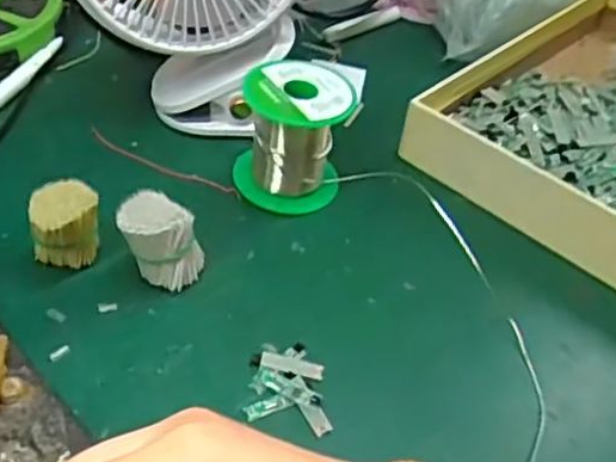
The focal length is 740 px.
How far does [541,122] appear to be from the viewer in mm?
513

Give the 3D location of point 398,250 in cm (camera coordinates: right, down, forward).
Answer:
(5.2, 1.1, 43.7)

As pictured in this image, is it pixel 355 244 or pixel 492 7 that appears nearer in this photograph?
pixel 355 244

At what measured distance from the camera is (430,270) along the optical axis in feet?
1.400

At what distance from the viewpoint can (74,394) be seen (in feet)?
1.186

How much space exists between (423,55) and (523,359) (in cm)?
30.1

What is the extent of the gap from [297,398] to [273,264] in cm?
9.5

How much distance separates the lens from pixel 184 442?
0.219m

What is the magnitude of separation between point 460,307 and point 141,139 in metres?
0.242

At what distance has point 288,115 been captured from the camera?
1.393ft

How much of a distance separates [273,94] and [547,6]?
0.281 metres

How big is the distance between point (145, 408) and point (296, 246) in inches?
5.45

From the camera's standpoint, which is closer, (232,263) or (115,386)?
(115,386)

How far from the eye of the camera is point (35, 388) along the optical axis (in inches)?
13.55

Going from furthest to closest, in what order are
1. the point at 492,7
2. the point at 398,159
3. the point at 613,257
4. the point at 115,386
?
the point at 492,7 → the point at 398,159 → the point at 613,257 → the point at 115,386

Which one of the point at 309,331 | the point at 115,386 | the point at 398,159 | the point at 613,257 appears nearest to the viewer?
the point at 115,386

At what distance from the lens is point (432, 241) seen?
0.431m

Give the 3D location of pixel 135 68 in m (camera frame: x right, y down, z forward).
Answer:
(-0.137, -0.129, 0.577)

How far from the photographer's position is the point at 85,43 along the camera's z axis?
58.9 centimetres

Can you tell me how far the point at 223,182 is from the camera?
47.8 cm

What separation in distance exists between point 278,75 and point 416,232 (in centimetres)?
12.6

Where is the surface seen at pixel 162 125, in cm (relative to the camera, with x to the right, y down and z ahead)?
(-10.3, -7.5, 51.8)

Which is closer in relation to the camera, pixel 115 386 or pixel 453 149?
pixel 115 386
